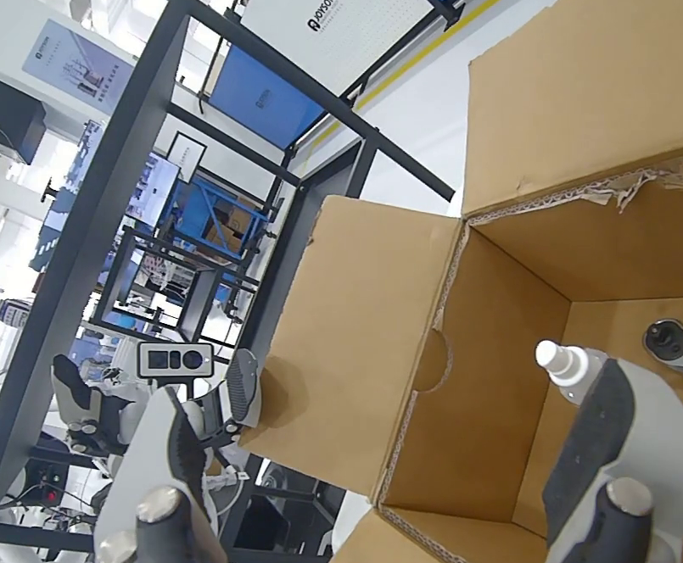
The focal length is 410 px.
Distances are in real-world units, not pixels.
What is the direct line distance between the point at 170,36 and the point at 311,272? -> About 500mm.
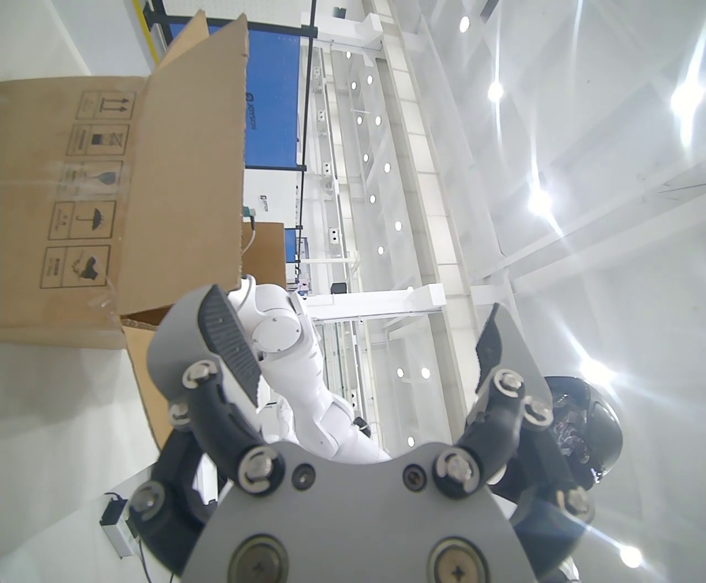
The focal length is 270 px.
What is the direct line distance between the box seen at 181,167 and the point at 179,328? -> About 157mm.
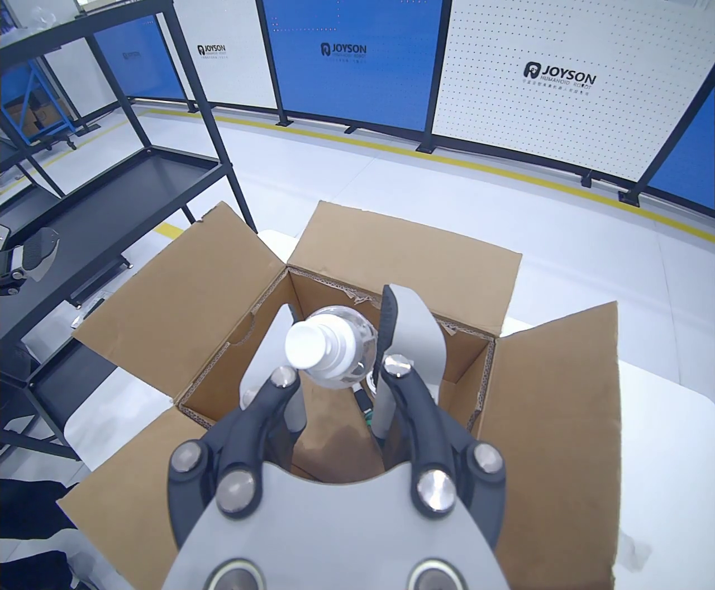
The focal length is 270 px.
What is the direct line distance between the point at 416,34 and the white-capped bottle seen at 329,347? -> About 2357mm.
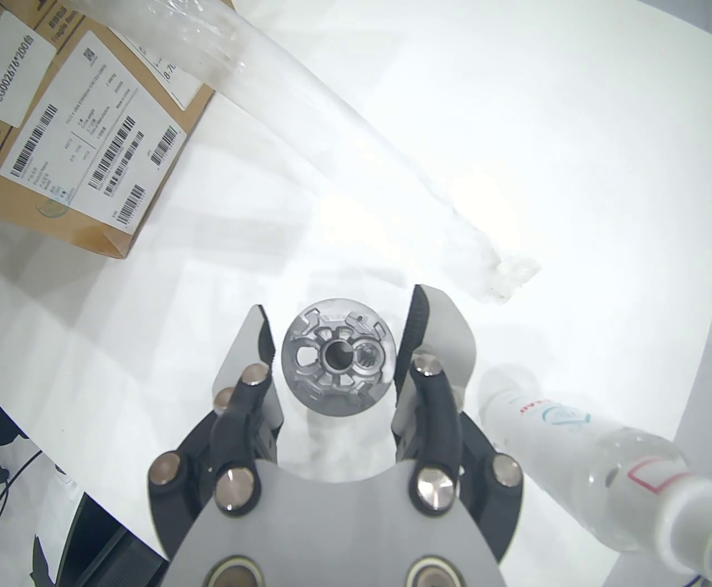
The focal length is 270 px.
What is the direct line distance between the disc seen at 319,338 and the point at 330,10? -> About 311mm.
